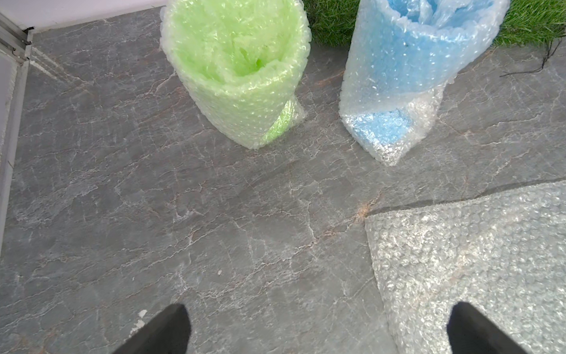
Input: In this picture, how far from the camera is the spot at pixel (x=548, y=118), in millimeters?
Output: It's about 291 millimeters away.
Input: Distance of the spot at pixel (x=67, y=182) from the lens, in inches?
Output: Roughly 14.3 inches from the viewpoint.
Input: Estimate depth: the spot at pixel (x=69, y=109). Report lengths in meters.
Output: Depth: 0.396 meters.
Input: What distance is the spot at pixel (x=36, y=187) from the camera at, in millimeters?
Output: It's about 367 millimeters away.
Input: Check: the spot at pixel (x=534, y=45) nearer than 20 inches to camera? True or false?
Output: true
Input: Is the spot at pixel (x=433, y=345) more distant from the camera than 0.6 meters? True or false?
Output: false
